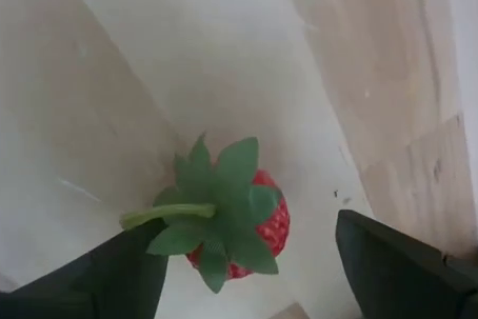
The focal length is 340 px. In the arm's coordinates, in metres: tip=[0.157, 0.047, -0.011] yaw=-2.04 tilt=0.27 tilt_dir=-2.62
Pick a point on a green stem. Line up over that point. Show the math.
Green stem: pixel (132, 219)
Spot straight below the gripper: (254, 223)
Error right in the image: about -0.036 m
Error up in the image: about 0.012 m
Image right, in the arm's axes = (cos(yaw), sin(yaw)) = (cos(-2.04), sin(-2.04)) = (-0.452, -0.892)
Image up, in the arm's axes = (-sin(yaw), cos(yaw)) = (0.892, -0.452)
Move = error right * image right + error up * image up = -0.036 * (-0.452, -0.892) + 0.012 * (0.892, -0.452) = (0.027, 0.027) m
Goal = tip + move = (0.157, 0.047) + (0.027, 0.027) = (0.184, 0.074) m
Distance to move = sqrt(0.027^2 + 0.027^2) = 0.038 m
Lined up before moving (within 0.02 m)? 0.038 >= 0.02, so no
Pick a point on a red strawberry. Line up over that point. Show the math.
Red strawberry: pixel (273, 230)
Spot straight below the gripper: (254, 223)
Error right in the image: about 0.000 m
Error up in the image: about 0.008 m, after correcting for the viewing angle (in raw pixels, the point is below the landing spot)
Image right, in the arm's axes = (cos(yaw), sin(yaw)) = (cos(-2.04), sin(-2.04)) = (-0.452, -0.892)
Image up, in the arm's axes = (-sin(yaw), cos(yaw)) = (0.892, -0.452)
Move = error right * image right + error up * image up = 0.000 * (-0.452, -0.892) + 0.008 * (0.892, -0.452) = (0.007, -0.004) m
Goal = tip + move = (0.157, 0.047) + (0.007, -0.004) = (0.164, 0.043) m
Distance to move = sqrt(0.007^2 + (-0.004)^2) = 0.008 m
Lined up before moving (within 0.02 m)? 0.008 < 0.02, so yes
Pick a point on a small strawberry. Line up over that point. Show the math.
Small strawberry: pixel (223, 208)
Spot straight below the gripper: (254, 223)
Error right in the image: about -0.013 m
Error up in the image: about 0.017 m
Image right, in the arm's axes = (cos(yaw), sin(yaw)) = (cos(-2.04), sin(-2.04)) = (-0.452, -0.892)
Image up, in the arm's axes = (-sin(yaw), cos(yaw)) = (0.892, -0.452)
Move = error right * image right + error up * image up = -0.013 * (-0.452, -0.892) + 0.017 * (0.892, -0.452) = (0.021, 0.004) m
Goal = tip + move = (0.157, 0.047) + (0.021, 0.004) = (0.178, 0.051) m
Distance to move = sqrt(0.021^2 + 0.004^2) = 0.021 m
Lined up before moving (within 0.02 m)? 0.021 >= 0.02, so no
